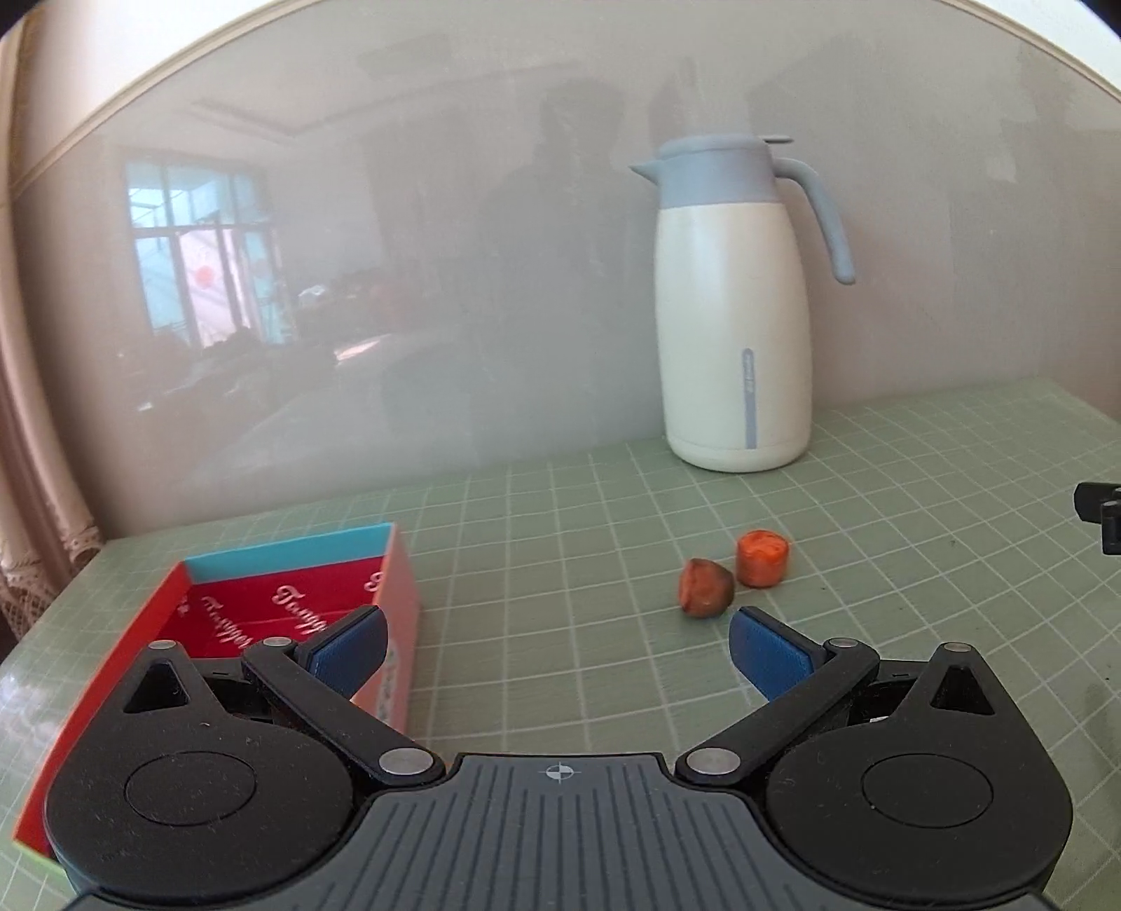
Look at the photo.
Operator: Give the position of the grey-blue lid in the camera frame (x right, y down, z forward), in metres.
Robot: 0.113, -0.223, 0.320
